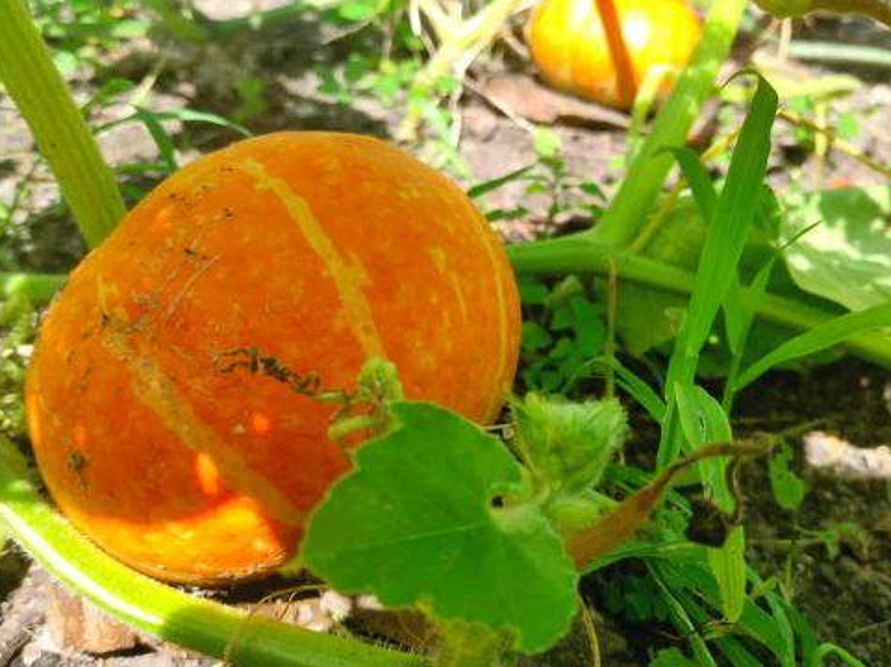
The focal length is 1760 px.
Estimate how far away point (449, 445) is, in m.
0.54
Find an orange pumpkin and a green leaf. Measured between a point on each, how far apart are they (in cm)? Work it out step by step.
Orange pumpkin: pixel (241, 332), depth ≈ 67.5 cm
Green leaf: pixel (725, 239), depth ≈ 72.9 cm
Offset in the image plane ≈ 19.6 cm
Depth offset = 72.9 - 67.5 = 5.4 cm
Total distance = √(offset in the image plane² + depth offset²) = √(19.6² + 5.4²) = 20.3 cm
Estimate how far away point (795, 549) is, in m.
0.83
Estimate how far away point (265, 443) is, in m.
0.67
